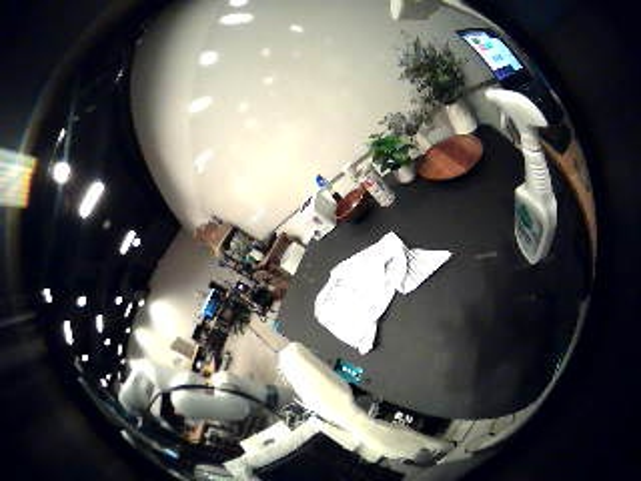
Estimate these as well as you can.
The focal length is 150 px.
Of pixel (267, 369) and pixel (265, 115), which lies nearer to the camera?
pixel (265, 115)
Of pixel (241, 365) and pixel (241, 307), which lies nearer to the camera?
pixel (241, 365)
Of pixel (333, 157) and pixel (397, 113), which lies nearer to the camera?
pixel (397, 113)
